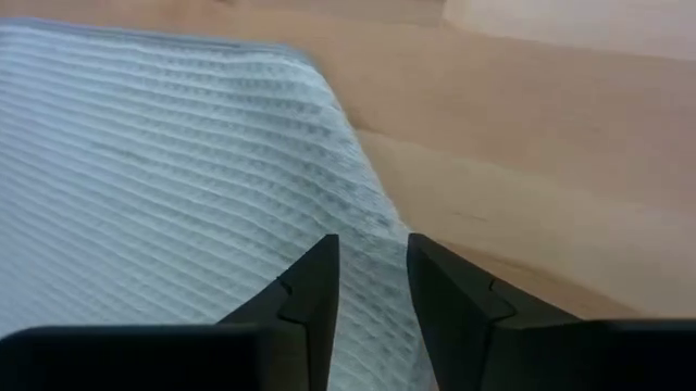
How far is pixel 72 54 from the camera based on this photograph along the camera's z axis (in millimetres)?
220

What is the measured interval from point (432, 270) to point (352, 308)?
0.199 ft

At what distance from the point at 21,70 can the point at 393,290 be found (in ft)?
0.951

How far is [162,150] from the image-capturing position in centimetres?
18.1

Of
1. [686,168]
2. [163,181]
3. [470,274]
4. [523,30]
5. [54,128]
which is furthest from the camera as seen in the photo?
[54,128]

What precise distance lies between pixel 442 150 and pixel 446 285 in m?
0.066

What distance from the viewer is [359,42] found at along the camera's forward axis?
14.6 cm

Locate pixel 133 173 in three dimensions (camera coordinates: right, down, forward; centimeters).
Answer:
(-11.3, -1.2, 18.8)

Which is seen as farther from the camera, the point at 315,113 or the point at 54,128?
the point at 54,128

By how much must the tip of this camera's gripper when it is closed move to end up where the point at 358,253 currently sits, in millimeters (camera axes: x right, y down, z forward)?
(-6, 4, 26)

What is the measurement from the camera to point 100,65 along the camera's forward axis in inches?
8.17

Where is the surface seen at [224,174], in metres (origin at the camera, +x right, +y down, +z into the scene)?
(-0.056, -0.010, 0.165)

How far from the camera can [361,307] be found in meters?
0.134

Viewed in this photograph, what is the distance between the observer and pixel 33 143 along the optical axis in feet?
0.747

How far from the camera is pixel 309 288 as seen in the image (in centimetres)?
7.1

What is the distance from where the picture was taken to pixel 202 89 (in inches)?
6.85

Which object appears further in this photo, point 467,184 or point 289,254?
point 289,254

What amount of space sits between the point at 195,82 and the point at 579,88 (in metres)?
0.165

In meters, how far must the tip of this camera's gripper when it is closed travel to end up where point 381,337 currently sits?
0.040

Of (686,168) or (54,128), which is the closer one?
(686,168)

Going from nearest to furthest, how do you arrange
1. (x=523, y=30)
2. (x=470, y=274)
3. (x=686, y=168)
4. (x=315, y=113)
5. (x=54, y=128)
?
(x=470, y=274) → (x=686, y=168) → (x=523, y=30) → (x=315, y=113) → (x=54, y=128)

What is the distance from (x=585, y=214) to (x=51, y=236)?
273 millimetres

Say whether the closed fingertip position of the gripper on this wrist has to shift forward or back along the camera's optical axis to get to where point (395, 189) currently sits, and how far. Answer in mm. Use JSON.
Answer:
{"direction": "forward", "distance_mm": 26}

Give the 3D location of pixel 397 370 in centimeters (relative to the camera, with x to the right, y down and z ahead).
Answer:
(1.9, 6.3, 12.6)

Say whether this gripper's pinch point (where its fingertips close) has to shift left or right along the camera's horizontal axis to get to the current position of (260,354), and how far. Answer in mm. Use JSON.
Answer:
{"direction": "left", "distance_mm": 19}

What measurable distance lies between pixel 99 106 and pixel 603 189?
0.814 feet

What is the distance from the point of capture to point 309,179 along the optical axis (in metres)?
0.147
